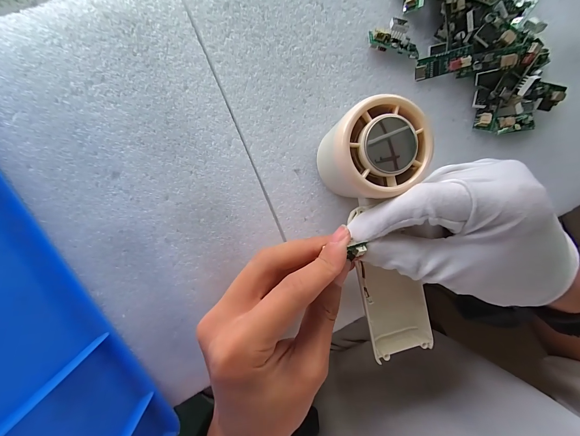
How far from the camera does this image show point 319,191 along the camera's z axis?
0.187 metres

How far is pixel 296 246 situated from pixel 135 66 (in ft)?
0.509

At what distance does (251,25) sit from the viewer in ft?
0.568

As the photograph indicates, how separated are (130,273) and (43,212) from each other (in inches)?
2.54

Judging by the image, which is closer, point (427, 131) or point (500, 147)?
point (427, 131)

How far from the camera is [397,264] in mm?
149

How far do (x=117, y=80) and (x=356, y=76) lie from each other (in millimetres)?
161

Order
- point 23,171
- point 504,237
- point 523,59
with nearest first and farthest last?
point 504,237
point 23,171
point 523,59

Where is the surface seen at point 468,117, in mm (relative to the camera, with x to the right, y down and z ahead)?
(141, -79, 202)

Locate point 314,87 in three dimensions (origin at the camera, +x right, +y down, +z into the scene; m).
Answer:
(0.018, -0.094, 0.184)

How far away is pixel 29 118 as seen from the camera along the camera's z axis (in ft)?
0.521

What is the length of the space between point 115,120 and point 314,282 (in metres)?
0.160

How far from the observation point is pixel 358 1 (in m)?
0.184

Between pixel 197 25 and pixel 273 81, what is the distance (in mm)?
59

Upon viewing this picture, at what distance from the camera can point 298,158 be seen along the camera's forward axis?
7.23 inches

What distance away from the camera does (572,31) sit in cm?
21.8

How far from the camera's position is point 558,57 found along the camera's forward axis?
21.6 centimetres

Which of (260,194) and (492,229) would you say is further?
(260,194)

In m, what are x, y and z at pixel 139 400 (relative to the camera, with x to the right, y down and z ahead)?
(-0.097, 0.117, 0.164)

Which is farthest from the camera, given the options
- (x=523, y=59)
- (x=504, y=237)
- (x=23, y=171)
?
(x=523, y=59)

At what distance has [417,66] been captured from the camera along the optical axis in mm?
187

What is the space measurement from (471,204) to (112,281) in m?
0.219
